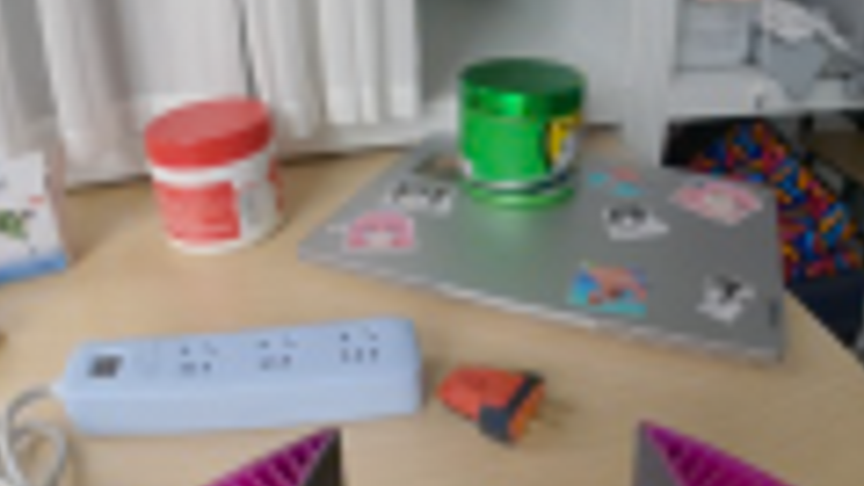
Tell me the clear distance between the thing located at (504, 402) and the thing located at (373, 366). Around 0.01 m
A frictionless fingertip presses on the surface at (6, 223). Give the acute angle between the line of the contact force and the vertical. Around 87°
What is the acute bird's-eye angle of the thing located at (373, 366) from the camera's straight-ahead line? Around 83°
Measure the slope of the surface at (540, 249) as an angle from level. Around 0°
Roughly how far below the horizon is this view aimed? Around 32°
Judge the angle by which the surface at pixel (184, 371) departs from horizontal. Around 1°
